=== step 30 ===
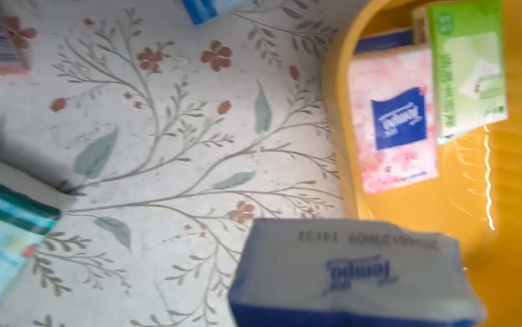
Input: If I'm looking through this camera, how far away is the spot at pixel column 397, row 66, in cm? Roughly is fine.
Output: around 16 cm
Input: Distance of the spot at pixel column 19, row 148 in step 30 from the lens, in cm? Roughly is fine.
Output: around 21 cm
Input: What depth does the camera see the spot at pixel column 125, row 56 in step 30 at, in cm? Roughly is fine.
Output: around 20 cm
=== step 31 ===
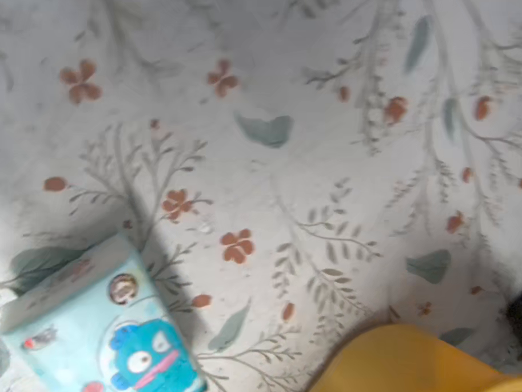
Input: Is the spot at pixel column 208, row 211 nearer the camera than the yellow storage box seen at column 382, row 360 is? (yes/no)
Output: yes
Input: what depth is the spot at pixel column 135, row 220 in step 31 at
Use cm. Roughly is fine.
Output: around 15 cm
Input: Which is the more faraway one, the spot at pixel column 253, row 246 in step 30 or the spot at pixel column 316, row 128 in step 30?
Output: the spot at pixel column 316, row 128 in step 30
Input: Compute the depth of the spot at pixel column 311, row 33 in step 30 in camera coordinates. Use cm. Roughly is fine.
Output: around 21 cm
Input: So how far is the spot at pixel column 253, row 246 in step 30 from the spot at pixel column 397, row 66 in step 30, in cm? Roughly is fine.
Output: around 13 cm
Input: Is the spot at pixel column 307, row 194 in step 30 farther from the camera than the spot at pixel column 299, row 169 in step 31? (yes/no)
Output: yes
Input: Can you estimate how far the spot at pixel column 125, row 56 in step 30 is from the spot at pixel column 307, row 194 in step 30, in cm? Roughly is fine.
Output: around 14 cm
